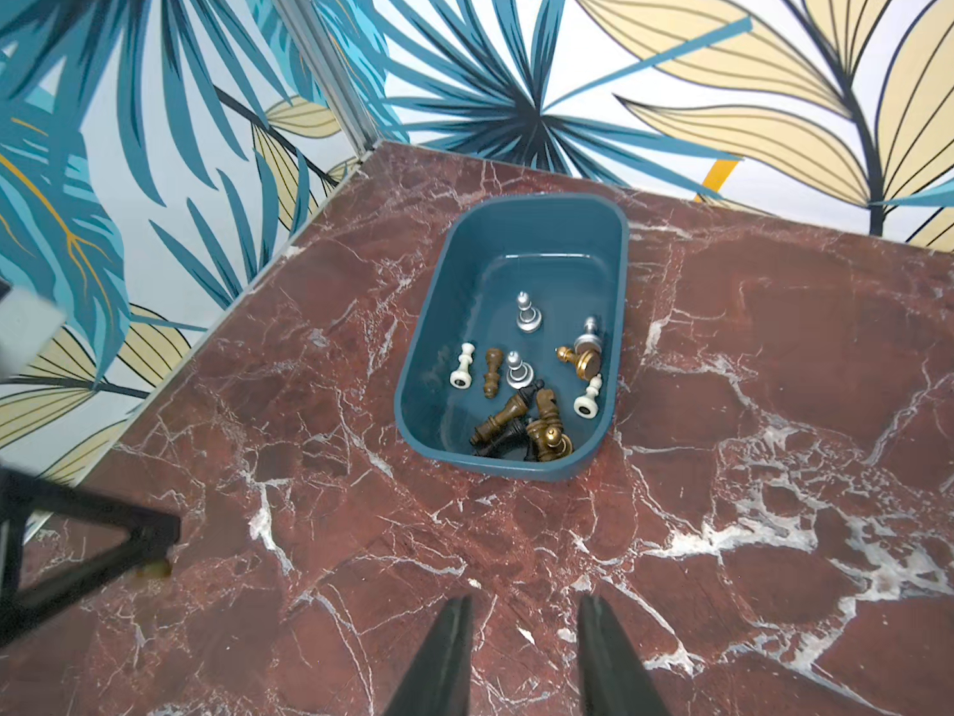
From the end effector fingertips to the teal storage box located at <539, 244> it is 15.3 inches.
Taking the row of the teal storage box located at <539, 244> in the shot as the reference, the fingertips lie below it.
